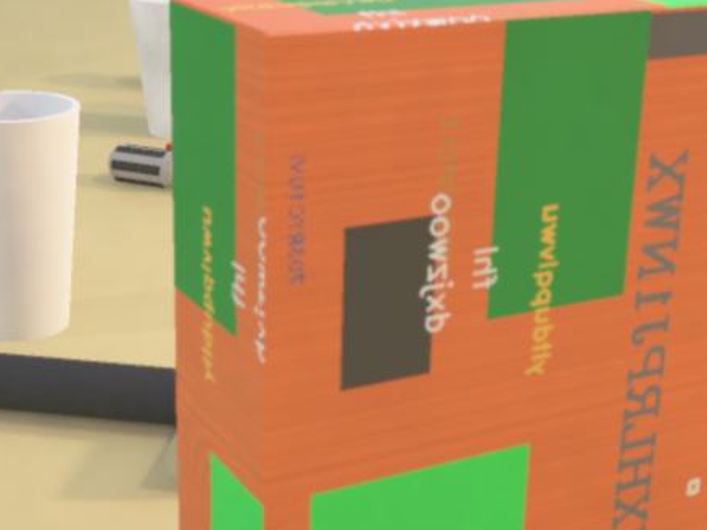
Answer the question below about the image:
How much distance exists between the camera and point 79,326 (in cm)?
69.5

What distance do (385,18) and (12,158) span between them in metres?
0.337

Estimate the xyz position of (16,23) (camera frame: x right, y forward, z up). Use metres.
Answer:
(-0.372, 1.525, 0.267)

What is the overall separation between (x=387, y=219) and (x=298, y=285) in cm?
2.9

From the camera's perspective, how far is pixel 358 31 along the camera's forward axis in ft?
1.083

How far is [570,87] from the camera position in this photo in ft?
1.202

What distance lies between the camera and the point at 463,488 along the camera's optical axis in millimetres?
391

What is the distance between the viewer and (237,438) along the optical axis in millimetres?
369

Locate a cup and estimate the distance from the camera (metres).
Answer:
[13, 207], 0.645 metres

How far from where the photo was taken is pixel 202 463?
1.297ft

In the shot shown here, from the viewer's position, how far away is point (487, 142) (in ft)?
1.176

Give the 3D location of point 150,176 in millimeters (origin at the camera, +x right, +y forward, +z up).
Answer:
(-136, 921, 59)

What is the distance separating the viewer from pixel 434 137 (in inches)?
13.78
